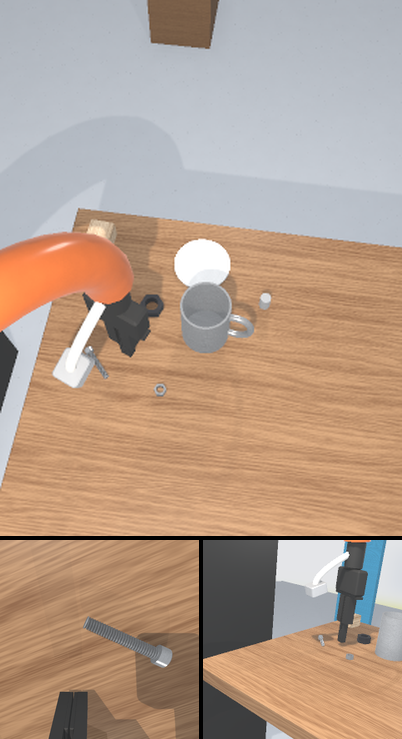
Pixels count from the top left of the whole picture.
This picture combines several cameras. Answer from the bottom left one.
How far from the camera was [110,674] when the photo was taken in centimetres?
14.5

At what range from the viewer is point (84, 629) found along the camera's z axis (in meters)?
0.134

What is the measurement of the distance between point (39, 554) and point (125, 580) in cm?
5.0

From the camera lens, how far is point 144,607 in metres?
0.131

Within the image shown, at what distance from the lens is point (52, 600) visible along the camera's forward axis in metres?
0.128

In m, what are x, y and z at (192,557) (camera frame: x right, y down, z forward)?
(0.052, -0.046, 0.123)

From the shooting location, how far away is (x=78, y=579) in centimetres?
12.5

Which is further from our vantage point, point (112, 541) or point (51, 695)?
point (51, 695)

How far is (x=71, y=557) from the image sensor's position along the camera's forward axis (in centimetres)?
12.1

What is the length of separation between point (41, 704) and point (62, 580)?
85mm

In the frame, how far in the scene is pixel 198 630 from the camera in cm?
13.7

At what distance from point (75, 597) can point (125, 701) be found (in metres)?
0.079

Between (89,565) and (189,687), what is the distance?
4.08 inches

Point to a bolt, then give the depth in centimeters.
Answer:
[154,653], 13.0 centimeters

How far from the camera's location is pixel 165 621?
13.5cm

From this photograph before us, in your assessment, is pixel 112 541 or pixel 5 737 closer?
pixel 112 541

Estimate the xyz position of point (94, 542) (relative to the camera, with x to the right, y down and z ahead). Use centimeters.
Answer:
(-0.3, -5.3, 11.9)
